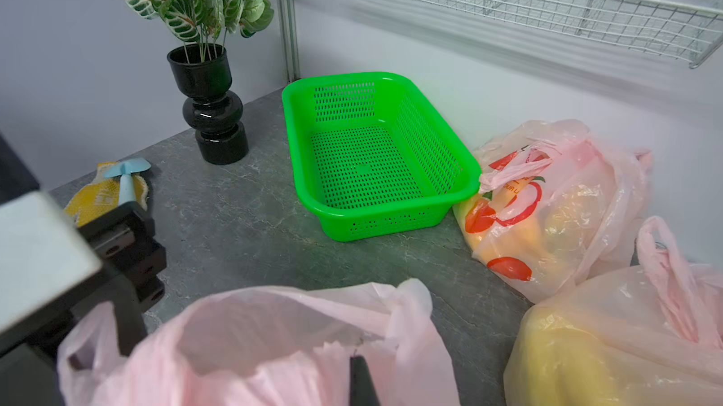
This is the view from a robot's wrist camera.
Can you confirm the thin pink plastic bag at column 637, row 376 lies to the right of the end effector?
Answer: yes
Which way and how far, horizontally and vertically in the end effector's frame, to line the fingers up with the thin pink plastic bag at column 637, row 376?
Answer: right 9.3 inches, then down 5.4 inches
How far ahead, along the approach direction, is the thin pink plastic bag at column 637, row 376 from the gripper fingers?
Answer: 3.9 inches
